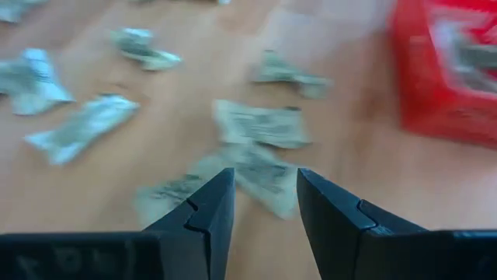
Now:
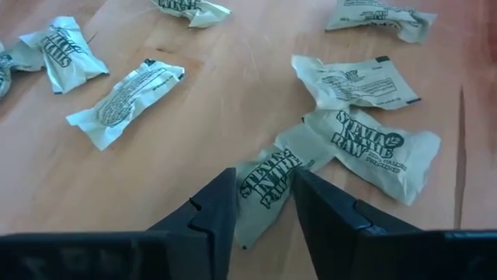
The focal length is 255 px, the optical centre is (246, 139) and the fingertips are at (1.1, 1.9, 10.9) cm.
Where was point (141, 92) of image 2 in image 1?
[99, 120]
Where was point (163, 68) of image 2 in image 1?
[118, 102]
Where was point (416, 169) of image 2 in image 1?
[290, 193]
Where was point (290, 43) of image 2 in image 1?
[223, 88]
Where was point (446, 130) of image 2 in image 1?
[324, 167]
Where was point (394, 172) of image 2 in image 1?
[276, 194]
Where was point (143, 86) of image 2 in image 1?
[100, 115]
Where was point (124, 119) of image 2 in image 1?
[80, 141]
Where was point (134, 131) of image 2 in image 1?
[88, 152]
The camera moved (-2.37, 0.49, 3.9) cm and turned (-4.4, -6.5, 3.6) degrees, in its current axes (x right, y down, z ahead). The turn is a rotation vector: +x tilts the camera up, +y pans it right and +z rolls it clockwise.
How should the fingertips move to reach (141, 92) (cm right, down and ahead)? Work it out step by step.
Same point in image 1: (99, 120)
Lens distortion: small
Without the rotation = (99, 120) rotated by (4.4, 6.5, -3.6) degrees = (133, 110)
Parallax in y = 110 − 92 = 18 px
Pixels from centre = 110 − 139 = -29 px
Depth = (focal length × move down − pixels from centre × move ahead) / parallax = (255 × 0.49 − (-29) × 3.9) / 18 = (124.95 − (-113.1)) / 18 = 238.05 / 18 = 13.2 cm
Right of the camera = (x − centre x) × depth / focal length = (141 − 246) × 13.2 / 255 = -5.4 cm
Down from the camera = (y − centre y) × depth / focal length = (92 − 139) × 13.2 / 255 = -2.4 cm
Offset = (right, down, depth) − fingertips = (-5.4, -2.4, 13.2) − (1.1, 1.9, 10.9) = (-6.5, -4.3, 2.3) cm
Would closing now pinch that exact spot? no
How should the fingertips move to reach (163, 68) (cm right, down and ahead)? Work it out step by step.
Same point in image 1: (118, 102)
Lens distortion: small
Without the rotation = (118, 102) rotated by (4.4, 6.5, -3.6) degrees = (149, 91)
Parallax in y = 91 − 68 = 23 px
Pixels from centre = 91 − 139 = -48 px
Depth = (focal length × move down − pixels from centre × move ahead) / parallax = (255 × 0.49 − (-48) × 3.9) / 23 = (124.95 − (-187.2)) / 23 = 312.15 / 23 = 13.6 cm
Right of the camera = (x − centre x) × depth / focal length = (163 − 246) × 13.6 / 255 = -4.4 cm
Down from the camera = (y − centre y) × depth / focal length = (68 − 139) × 13.6 / 255 = -3.8 cm
Offset = (right, down, depth) − fingertips = (-4.4, -3.8, 13.6) − (1.1, 1.9, 10.9) = (-5.5, -5.7, 2.7) cm
Would closing now pinch that exact spot? no
